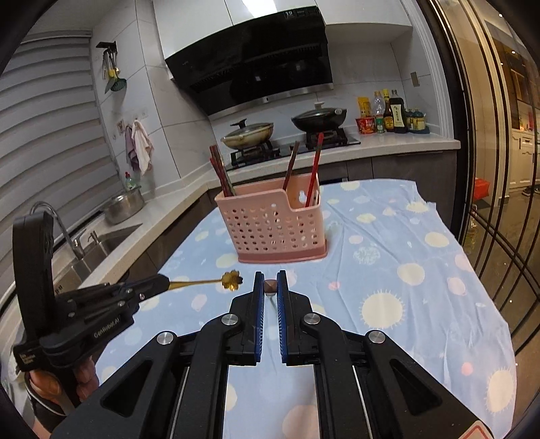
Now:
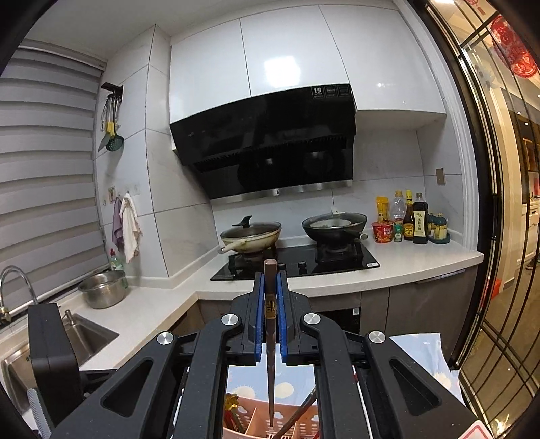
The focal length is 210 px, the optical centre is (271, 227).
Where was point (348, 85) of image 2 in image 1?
[316, 7]
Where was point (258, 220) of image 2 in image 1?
[253, 123]
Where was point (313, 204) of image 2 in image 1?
[300, 106]
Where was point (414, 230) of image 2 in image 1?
[394, 121]
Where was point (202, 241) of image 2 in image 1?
[205, 150]
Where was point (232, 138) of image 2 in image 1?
[221, 59]
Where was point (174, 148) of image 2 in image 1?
[171, 77]
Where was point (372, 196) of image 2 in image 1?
[353, 97]
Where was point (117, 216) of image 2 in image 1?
[129, 140]
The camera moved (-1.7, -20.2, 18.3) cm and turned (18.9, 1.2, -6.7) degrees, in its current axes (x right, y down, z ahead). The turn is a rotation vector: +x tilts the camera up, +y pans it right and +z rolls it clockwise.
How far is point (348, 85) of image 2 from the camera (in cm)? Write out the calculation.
In image 1: (316, 7)
Lens distortion: too large to triangulate
Depth by eye: about 71.3 cm
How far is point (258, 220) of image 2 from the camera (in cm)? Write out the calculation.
In image 1: (253, 123)
Lens distortion: too large to triangulate
Depth by eye: about 133.7 cm
